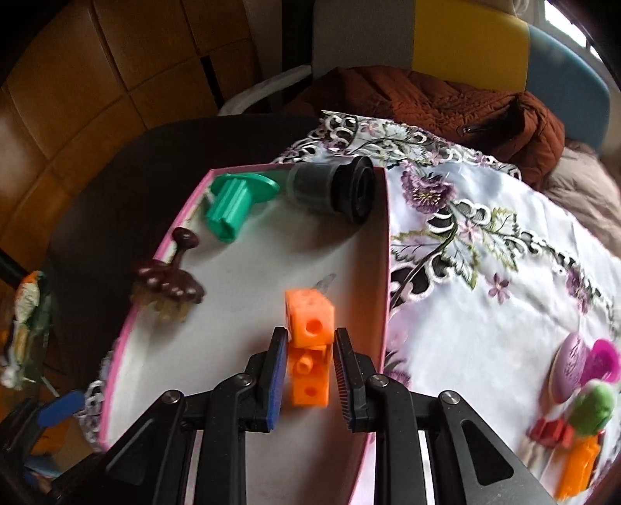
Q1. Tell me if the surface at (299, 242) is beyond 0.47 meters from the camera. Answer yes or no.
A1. no

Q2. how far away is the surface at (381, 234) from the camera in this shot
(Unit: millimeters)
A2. 174 millimeters

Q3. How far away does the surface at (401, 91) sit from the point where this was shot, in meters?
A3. 0.432 meters

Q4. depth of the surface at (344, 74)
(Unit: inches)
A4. 19.8 inches

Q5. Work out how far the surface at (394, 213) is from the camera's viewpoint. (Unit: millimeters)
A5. 214 millimeters

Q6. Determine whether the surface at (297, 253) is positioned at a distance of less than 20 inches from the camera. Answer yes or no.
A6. yes

